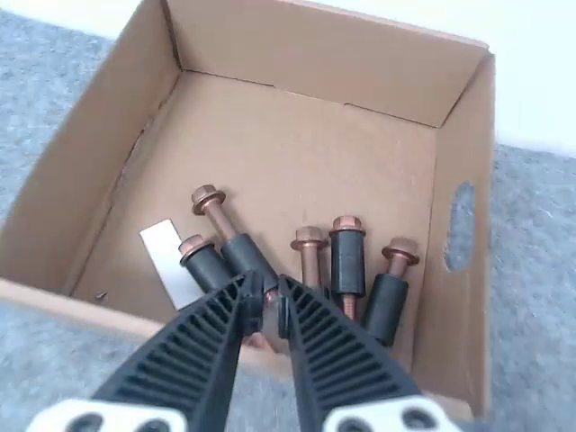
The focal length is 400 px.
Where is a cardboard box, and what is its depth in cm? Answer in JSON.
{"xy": [306, 54], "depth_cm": 25.5}
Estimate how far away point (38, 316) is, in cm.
20.9
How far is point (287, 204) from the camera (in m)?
0.249
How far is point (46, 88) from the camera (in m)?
0.271
